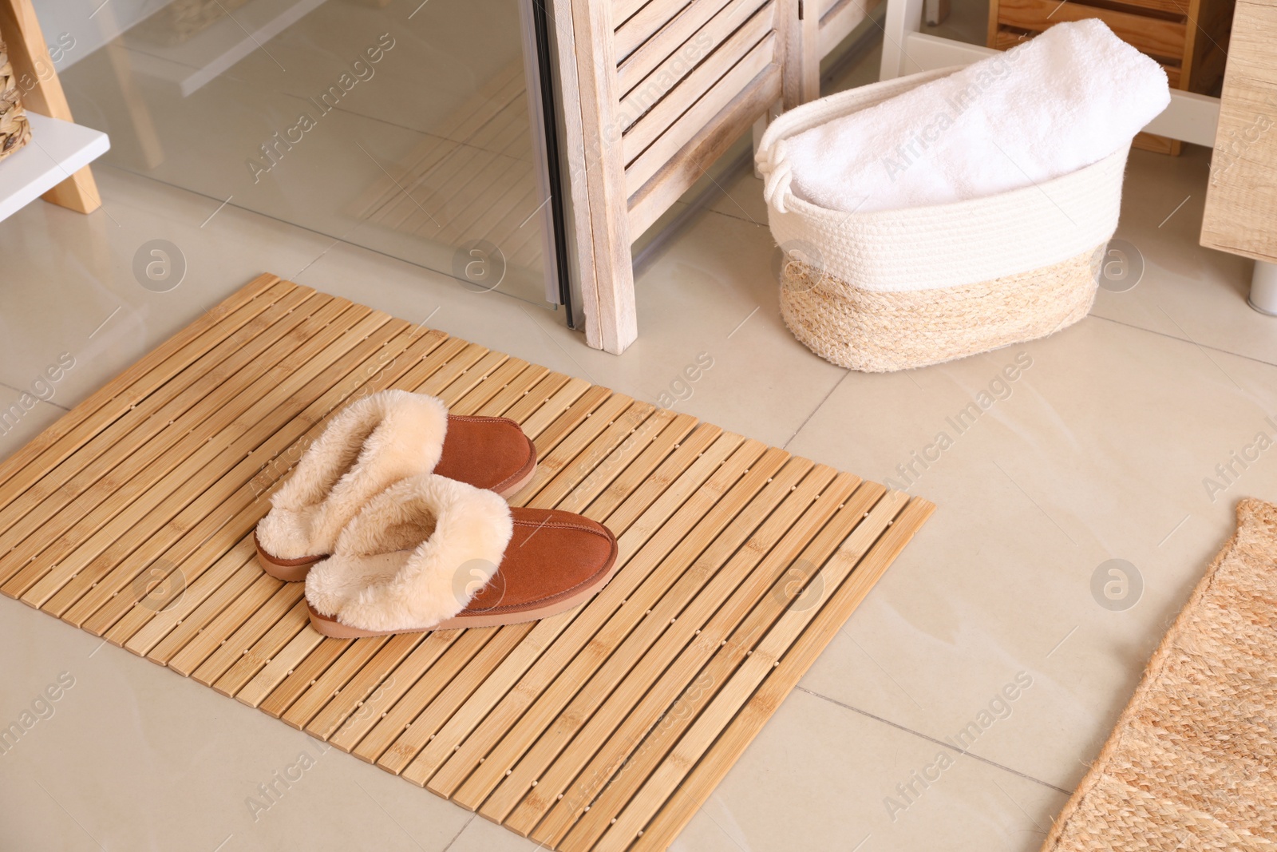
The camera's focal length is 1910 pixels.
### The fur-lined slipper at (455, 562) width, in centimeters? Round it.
11 centimeters.

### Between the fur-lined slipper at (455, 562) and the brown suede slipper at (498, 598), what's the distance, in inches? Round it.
2 inches.

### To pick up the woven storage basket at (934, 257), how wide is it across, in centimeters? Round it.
27 centimeters.

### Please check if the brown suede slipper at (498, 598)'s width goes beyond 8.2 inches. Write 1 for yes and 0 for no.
0

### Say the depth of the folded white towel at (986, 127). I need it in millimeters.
1621 millimeters.

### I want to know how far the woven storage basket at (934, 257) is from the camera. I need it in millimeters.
1576 millimeters.

